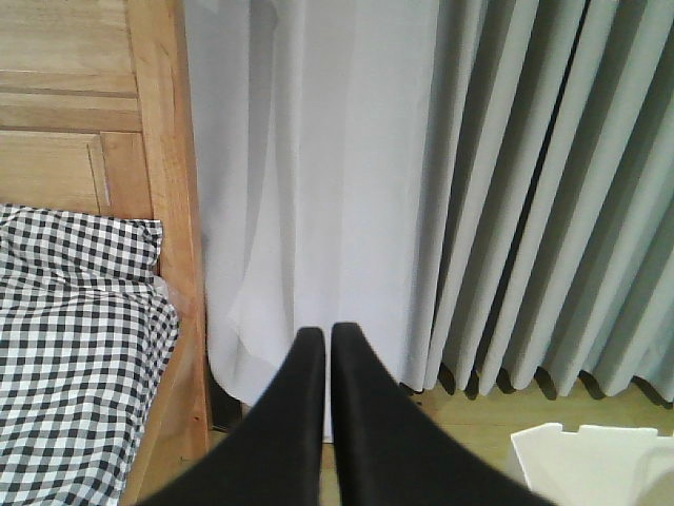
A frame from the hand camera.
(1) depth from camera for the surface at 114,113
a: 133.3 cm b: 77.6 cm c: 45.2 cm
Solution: b: 77.6 cm
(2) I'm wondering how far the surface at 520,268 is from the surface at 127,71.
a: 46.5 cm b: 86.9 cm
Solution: b: 86.9 cm
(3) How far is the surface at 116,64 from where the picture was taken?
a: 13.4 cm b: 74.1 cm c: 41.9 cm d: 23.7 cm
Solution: b: 74.1 cm
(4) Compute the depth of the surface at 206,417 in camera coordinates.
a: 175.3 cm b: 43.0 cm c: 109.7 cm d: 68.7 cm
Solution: c: 109.7 cm
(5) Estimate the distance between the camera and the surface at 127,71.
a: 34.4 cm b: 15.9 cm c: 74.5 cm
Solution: c: 74.5 cm
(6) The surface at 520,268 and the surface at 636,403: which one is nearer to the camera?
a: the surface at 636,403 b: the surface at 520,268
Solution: b: the surface at 520,268
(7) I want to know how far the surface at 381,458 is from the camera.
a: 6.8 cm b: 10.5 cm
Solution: a: 6.8 cm
